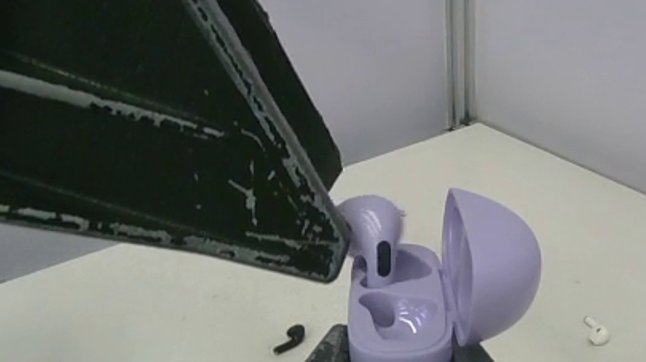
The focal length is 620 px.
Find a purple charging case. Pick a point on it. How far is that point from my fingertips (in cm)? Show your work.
Where the fingertips would meet: pixel (403, 341), depth ≈ 14.9 cm
Purple charging case: pixel (415, 302), depth ≈ 12.7 cm
Ahead = object depth − fingertip depth = 12.7 − 14.9 = -2.2 cm
Right of the fingertips ≈ 0.3 cm
Down from the fingertips ≈ -1.1 cm
Straight-line distance = √(ahead² + right² + down²) = √((-2.2)² + 0.3² + (-1.1)²) = 2.5 cm
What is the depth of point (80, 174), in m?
0.110
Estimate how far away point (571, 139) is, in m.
0.778
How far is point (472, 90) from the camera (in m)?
0.909
